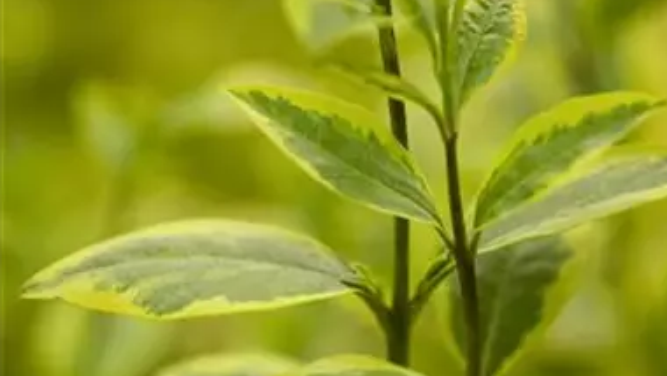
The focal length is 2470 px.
### What's the spatial distance between the lance-shaped leaf at pixel (195, 273) and the spot at pixel (257, 248) (inches)?
The estimated distance from the spot at pixel (257, 248) to the lance-shaped leaf at pixel (195, 273) is 0.6 in.

### Now find how far the spot at pixel (638, 178) is from the spot at pixel (264, 290). I need it in inches.
distance from the spot at pixel (264, 290) to the spot at pixel (638, 178) is roughly 2.4 in

### What distance is the lance-shaped leaf at pixel (195, 273) from the camera at (inches)?
The lance-shaped leaf at pixel (195, 273) is at a depth of 14.9 in.

### At what distance from the camera does the spot at pixel (213, 296) appear (inches)?
From the viewpoint of this photo, the spot at pixel (213, 296) is 14.7 in away.

### Camera distance of the spot at pixel (257, 248) (inches)?
The range from the camera to the spot at pixel (257, 248) is 15.4 in.

### Is the spot at pixel (264, 290) more than 20 in from where the picture was taken?
No

